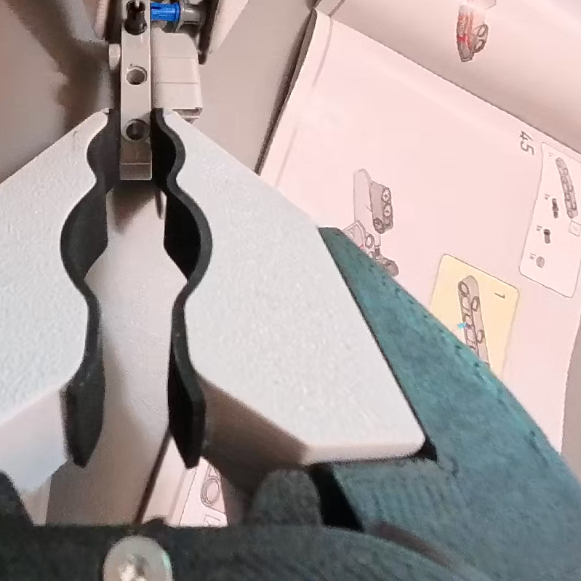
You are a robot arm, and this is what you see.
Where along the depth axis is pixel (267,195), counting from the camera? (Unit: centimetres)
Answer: Approximately 10.3 centimetres.
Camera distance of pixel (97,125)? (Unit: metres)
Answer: Close to 0.111 metres.
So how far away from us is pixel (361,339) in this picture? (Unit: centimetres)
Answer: I'd estimate 8.3 centimetres.
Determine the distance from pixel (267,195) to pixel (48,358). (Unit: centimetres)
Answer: It comes to 4.8 centimetres.
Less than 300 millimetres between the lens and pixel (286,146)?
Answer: yes
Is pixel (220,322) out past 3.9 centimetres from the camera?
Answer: yes
